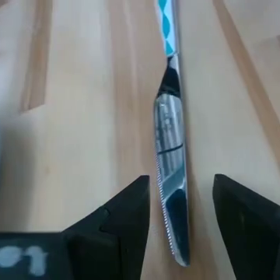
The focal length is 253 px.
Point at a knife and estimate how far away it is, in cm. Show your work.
Position in the image: (169, 147)
Endpoints: (155, 134), (184, 132)
Span in the image = √((184 − 155)² + (134 − 132)²) = 29 px
Real span ≈ 1.5 cm
Depth = focal length × real span ÷ span in the image = 253 × 1.5 ÷ 29 = 13.1 cm
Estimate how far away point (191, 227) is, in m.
0.112
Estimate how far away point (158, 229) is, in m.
0.117
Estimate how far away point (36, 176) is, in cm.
15.7
